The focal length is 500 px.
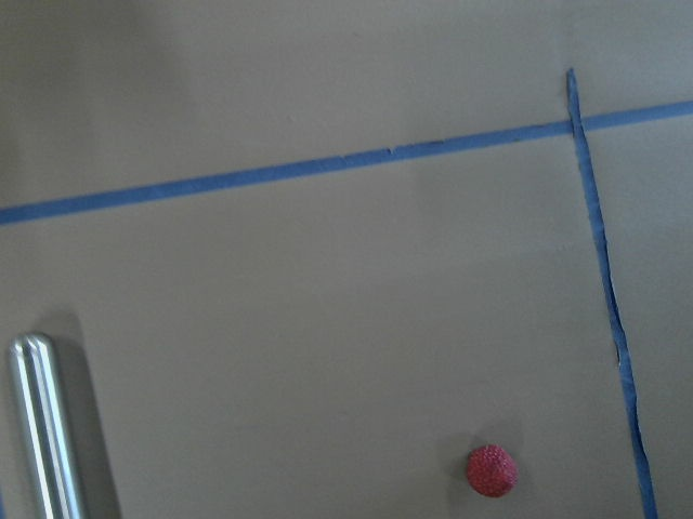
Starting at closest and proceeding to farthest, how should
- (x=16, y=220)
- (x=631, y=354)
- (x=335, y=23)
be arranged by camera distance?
(x=16, y=220) → (x=335, y=23) → (x=631, y=354)

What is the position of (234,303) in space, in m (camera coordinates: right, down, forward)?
(-0.069, 0.025, 0.307)

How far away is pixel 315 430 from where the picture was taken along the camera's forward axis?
0.31m

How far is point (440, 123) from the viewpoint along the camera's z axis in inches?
13.05

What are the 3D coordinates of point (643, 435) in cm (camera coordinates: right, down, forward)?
(20.5, 12.0, 34.8)

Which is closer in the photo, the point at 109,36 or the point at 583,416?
the point at 109,36

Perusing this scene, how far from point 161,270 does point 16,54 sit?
0.495ft

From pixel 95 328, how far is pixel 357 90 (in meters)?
0.22

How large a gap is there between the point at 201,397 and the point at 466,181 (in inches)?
8.51

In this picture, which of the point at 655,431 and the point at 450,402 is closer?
the point at 450,402

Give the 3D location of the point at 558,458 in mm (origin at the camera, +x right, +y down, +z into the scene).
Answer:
(142, 132, 337)

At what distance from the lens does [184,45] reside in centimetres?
30.7

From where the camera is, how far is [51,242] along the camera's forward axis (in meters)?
0.29

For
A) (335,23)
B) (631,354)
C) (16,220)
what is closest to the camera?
(16,220)

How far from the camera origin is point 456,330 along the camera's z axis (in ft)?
1.08

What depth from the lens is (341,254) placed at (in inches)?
12.54

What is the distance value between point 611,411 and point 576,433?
0.03 meters

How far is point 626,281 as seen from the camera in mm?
349

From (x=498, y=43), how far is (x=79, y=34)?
0.27 meters

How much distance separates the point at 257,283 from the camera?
310mm

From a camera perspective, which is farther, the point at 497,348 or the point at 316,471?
the point at 497,348

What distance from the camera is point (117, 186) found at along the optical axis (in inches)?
11.76

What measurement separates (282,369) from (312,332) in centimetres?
2.9
